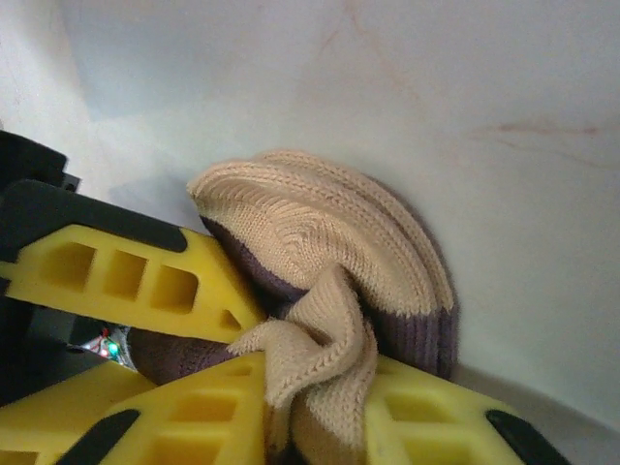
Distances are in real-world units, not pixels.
What is the Euclidean distance between the spot at [397, 369] and the spot at [220, 211]?
roughly 6.4 cm
At what distance from the camera does the spot at [142, 324] appear?
It's roughly 9.1 cm from the lens.
What depth would a depth sensor at the camera report for the spot at [275, 17]?
I'd say 8.9 cm.
Depth reading at the spot at [220, 211]?
Approximately 11.1 cm.
